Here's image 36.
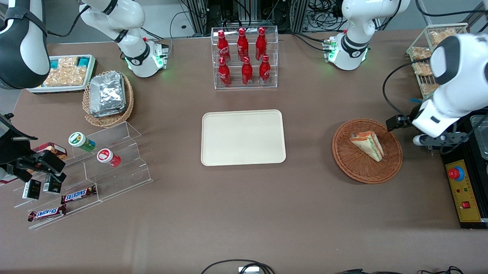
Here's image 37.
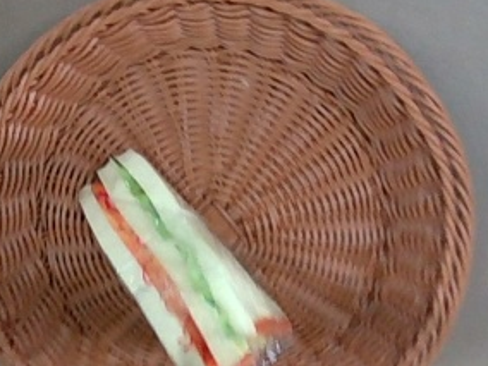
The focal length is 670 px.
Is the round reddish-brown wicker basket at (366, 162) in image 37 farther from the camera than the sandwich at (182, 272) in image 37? Yes
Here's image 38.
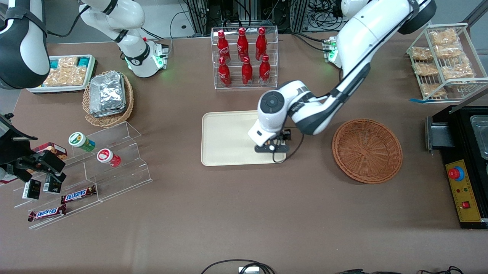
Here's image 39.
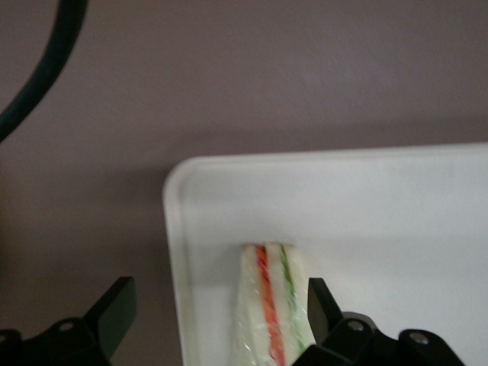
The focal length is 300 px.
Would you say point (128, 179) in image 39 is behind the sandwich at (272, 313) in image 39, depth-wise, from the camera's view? Yes
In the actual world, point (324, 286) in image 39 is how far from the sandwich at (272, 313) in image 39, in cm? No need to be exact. 8 cm
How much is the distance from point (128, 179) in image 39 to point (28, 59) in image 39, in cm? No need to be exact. 12 cm
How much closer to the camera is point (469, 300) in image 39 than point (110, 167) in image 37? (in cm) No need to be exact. 14 cm
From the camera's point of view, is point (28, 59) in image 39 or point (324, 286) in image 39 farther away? Point (28, 59) in image 39
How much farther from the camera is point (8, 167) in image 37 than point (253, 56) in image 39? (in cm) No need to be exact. 15 cm
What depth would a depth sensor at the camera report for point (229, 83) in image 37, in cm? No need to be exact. 40 cm
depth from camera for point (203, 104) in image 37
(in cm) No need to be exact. 40 cm
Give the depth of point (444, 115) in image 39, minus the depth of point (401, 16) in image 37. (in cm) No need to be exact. -19 cm
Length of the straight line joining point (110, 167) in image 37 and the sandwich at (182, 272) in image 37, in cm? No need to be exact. 9 cm
